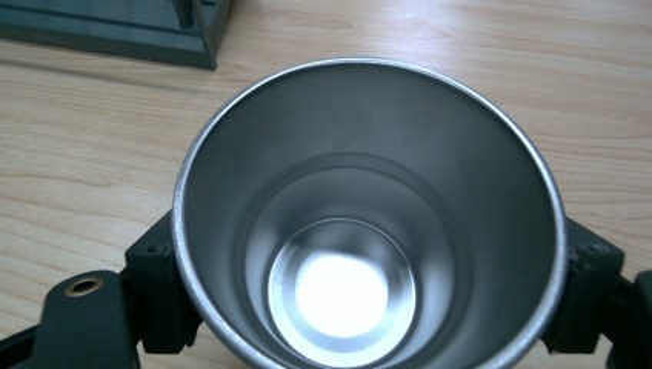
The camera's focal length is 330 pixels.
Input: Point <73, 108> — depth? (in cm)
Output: 19.1cm
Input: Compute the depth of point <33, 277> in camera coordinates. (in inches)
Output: 5.6in
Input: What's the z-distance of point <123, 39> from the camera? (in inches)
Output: 7.9in
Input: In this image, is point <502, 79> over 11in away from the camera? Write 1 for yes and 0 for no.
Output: 0
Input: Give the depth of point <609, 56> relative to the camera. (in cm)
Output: 22.3cm
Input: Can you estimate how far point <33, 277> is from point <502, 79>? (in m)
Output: 0.268m
